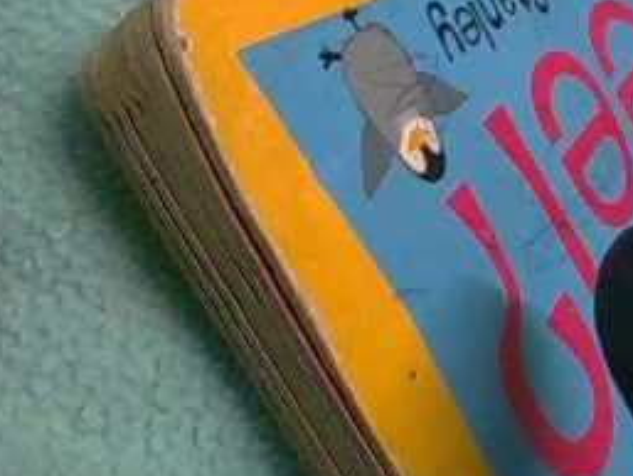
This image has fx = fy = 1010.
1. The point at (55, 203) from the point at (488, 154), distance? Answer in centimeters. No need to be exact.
That's roughly 5 centimeters.
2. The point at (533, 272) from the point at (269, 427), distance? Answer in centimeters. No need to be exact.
That's roughly 4 centimeters.
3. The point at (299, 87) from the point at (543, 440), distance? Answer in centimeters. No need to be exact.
That's roughly 5 centimeters.
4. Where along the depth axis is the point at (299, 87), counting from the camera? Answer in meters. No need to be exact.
The depth is 0.10 meters.
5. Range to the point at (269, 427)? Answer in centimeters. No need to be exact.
The camera is 11 centimeters from the point at (269, 427).
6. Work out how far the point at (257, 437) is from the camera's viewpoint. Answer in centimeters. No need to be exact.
Around 11 centimeters.
